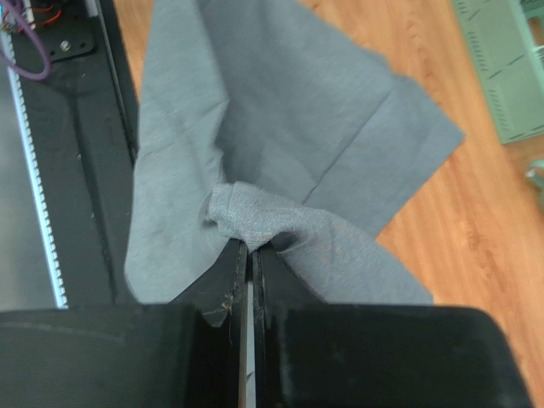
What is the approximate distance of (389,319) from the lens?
0.03 m

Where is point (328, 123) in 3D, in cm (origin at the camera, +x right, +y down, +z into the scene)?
(6.9, -10.0, 45.4)

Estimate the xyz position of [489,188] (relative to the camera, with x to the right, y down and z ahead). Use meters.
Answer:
(0.274, -0.020, 0.472)

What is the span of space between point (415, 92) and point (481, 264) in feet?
0.76

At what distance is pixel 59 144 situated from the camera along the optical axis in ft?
1.47

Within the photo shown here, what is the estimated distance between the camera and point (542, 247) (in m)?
0.47

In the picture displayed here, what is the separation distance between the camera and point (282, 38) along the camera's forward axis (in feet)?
1.51

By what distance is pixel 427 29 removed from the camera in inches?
19.28

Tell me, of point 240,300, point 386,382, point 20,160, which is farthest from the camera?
point 20,160

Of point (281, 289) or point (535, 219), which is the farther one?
point (535, 219)

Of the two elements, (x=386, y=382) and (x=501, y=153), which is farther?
(x=501, y=153)

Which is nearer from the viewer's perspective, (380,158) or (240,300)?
(240,300)

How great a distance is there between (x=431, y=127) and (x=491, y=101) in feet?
0.27

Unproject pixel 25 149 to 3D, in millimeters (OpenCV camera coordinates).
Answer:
(-314, -69, 445)

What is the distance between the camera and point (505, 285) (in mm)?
460

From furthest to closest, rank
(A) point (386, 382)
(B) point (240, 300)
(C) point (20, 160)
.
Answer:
(C) point (20, 160) > (B) point (240, 300) > (A) point (386, 382)

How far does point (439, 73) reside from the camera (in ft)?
1.59

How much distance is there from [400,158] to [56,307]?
0.46 m

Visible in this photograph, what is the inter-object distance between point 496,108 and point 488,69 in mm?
49

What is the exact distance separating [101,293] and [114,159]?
0.17m

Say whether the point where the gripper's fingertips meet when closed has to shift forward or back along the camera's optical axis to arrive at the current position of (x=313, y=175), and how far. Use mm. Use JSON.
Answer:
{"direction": "forward", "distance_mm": 301}

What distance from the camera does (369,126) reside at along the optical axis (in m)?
0.45

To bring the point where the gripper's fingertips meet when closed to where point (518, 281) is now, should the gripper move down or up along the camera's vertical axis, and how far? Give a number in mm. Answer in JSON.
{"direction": "down", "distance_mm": 79}

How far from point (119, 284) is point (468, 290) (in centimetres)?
42.6

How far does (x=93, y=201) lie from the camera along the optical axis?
0.44 meters

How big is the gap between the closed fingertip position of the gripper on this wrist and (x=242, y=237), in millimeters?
15

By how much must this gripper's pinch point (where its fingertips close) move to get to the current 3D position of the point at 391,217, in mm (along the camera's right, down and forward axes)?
(155, 0, 309)
